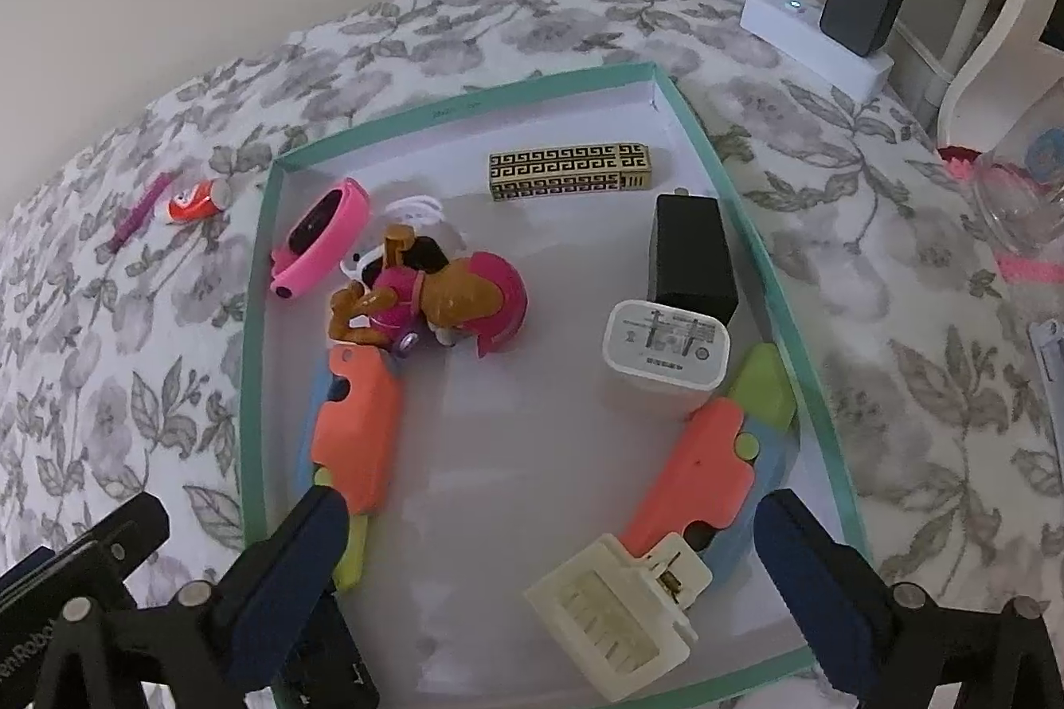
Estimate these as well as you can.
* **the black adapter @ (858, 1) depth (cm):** 20
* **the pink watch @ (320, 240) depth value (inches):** 8
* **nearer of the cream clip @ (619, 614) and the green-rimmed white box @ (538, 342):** cream clip
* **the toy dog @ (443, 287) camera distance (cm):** 18
